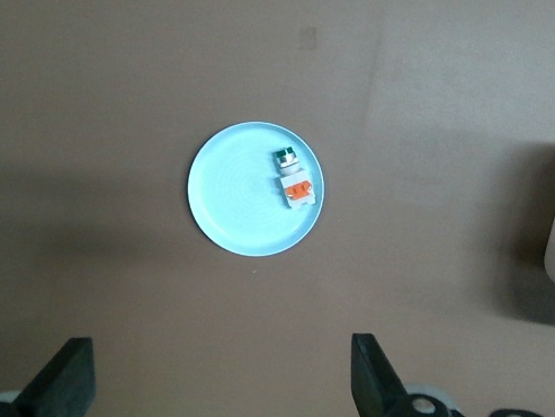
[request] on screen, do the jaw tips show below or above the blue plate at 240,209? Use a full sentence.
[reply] The jaw tips appear below the blue plate at 240,209 in the camera image.
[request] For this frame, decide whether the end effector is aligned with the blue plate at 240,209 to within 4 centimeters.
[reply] yes
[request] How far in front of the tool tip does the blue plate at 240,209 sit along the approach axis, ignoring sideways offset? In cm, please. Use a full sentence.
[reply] The blue plate at 240,209 lies ahead of the gripper tips, along the gripper axis, by 44.3 centimeters.
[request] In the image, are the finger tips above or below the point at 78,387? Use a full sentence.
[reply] In the image, the finger tips are above the point at 78,387.
